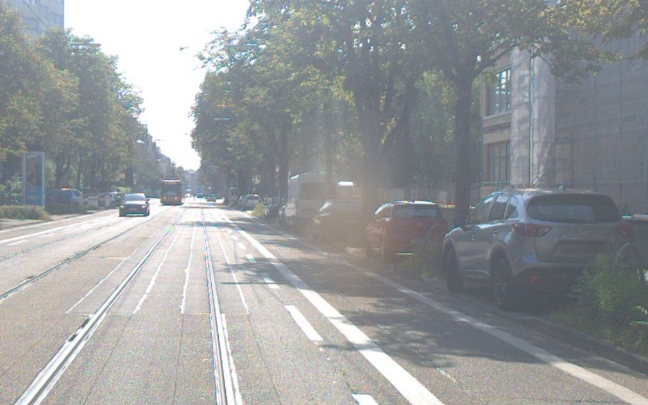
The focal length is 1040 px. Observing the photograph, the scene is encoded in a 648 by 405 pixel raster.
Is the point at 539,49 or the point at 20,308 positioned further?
the point at 539,49

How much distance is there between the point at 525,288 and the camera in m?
14.8

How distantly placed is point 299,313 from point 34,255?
1161 cm

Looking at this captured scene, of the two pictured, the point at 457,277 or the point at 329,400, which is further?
the point at 457,277

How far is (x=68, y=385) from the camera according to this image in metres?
8.01

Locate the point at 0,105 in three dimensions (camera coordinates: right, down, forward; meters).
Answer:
(-16.76, -4.78, 52.47)

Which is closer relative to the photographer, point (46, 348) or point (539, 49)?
point (46, 348)

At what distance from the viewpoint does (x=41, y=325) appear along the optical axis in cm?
1135

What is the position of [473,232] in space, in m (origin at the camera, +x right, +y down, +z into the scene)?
(2.33, 0.45, 16.52)

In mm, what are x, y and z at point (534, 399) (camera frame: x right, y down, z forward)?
(1606, 1446, 8181)

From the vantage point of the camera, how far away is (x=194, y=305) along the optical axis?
539 inches

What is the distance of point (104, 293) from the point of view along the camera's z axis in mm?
14972

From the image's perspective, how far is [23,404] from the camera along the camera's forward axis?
718 centimetres

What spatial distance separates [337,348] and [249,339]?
103 cm

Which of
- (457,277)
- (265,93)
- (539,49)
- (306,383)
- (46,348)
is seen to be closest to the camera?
(306,383)

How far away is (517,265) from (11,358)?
774 cm

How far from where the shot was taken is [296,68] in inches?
1697

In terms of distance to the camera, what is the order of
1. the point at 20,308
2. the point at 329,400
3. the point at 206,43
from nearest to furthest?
the point at 329,400 → the point at 20,308 → the point at 206,43

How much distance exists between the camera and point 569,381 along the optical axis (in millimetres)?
9076

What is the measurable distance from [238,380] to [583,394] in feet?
8.91

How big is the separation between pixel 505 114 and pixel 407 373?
54.8m

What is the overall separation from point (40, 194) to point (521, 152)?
104ft

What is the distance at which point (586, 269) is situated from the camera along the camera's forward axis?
42.9 ft
